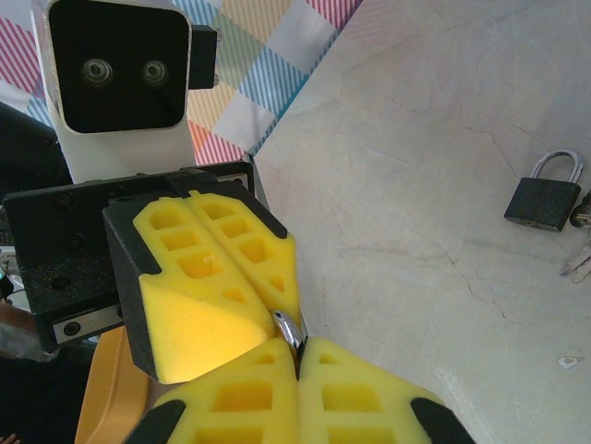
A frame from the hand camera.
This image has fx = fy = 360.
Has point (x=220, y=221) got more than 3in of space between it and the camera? Yes.
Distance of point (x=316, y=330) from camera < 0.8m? Yes.
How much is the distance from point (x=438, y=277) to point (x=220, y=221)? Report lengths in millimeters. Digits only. 197
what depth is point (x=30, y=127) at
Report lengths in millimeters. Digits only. 180
